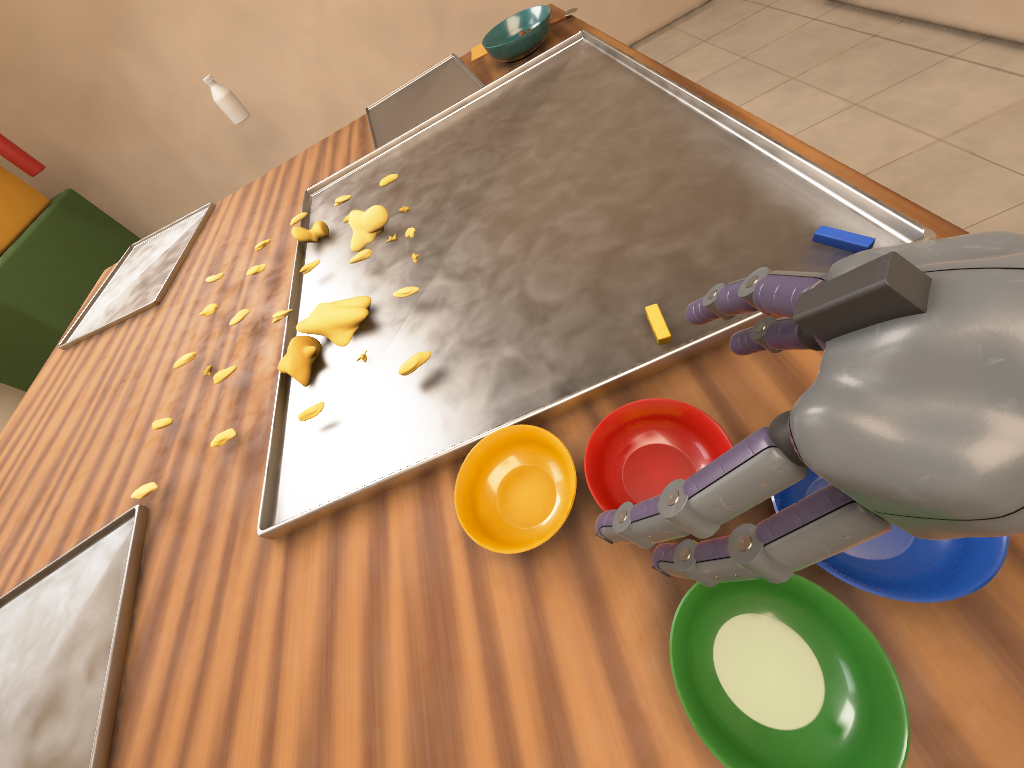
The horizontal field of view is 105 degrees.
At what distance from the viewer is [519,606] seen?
0.347 meters

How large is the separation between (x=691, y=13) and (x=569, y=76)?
2361 millimetres

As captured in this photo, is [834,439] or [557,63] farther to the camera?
[557,63]

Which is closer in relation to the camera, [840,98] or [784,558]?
[784,558]

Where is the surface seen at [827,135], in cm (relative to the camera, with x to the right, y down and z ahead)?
(118.1, -93.0, 146.0)

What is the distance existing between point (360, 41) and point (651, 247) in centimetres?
245.8

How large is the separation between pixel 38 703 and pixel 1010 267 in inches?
36.01

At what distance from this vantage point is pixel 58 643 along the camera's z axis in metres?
0.518

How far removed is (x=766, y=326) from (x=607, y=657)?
0.278m

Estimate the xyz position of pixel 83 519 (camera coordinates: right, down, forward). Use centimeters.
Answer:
(-71.6, 22.7, 65.2)

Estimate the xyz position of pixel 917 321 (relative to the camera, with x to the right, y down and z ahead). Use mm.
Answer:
(124, -19, 120)

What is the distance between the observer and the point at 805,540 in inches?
6.74

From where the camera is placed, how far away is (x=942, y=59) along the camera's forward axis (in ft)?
4.755

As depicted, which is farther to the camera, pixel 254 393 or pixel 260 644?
pixel 254 393

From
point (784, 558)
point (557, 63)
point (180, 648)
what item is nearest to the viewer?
point (784, 558)

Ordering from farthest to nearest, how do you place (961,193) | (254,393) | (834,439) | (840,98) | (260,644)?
(840,98), (961,193), (254,393), (260,644), (834,439)

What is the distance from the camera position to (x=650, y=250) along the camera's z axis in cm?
49.7

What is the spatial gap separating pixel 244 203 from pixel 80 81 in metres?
1.735

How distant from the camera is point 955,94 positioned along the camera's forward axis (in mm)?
1348

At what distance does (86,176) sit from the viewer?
2.190 meters

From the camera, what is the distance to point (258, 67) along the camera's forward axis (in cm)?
203.3

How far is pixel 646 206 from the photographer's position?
54.2 cm

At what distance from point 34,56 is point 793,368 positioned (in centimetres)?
324.4
